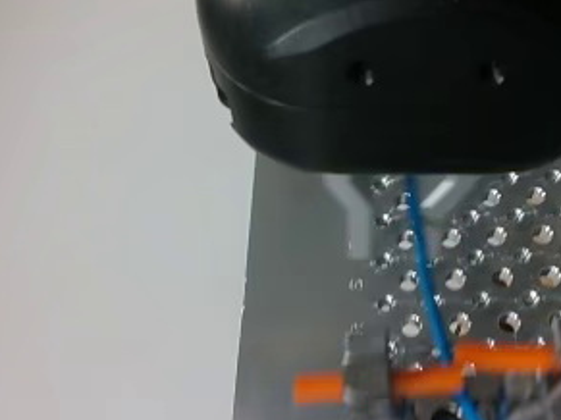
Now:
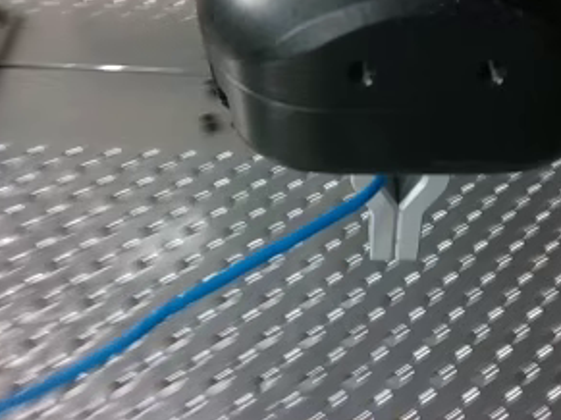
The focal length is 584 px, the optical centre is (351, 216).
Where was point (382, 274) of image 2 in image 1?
out of view
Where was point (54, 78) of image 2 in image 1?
out of view
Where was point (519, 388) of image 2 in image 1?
out of view
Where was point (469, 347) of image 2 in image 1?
out of view
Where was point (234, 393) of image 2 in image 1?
out of view
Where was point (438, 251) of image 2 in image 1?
out of view
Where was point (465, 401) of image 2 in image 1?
out of view
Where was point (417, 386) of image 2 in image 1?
out of view
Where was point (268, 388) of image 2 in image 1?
out of view
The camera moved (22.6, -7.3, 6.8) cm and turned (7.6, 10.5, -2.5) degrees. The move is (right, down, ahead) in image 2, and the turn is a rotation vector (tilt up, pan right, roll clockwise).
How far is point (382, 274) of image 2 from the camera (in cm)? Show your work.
In image 1: out of view, so can't triangulate
Depth ≈ 29.6 cm
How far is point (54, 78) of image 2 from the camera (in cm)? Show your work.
In image 1: out of view, so can't triangulate
Depth ≈ 35.4 cm
